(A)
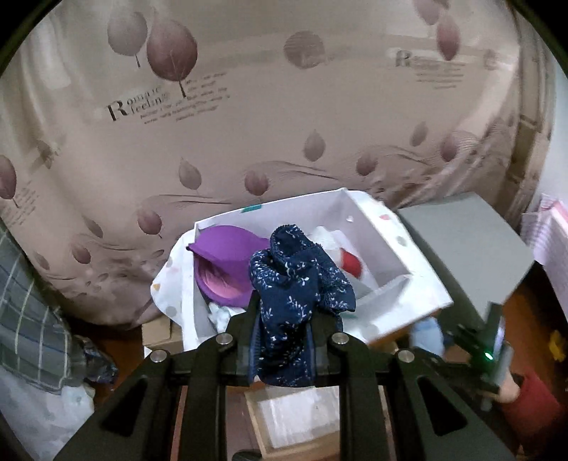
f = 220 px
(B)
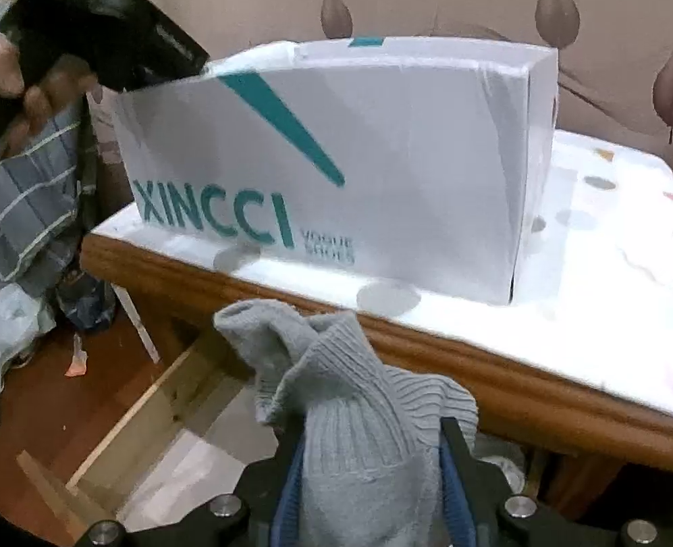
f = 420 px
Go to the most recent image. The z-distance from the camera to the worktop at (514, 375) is 16.4 centimetres.
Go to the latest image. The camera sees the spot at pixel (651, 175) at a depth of 32.3 centimetres.
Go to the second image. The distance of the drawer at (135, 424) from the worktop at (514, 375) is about 36.0 centimetres.
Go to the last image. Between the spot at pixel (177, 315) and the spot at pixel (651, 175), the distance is 44.8 centimetres.
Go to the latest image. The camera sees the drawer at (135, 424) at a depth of 36.3 centimetres.
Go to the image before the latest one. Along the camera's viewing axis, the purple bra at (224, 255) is 29.0 centimetres out.
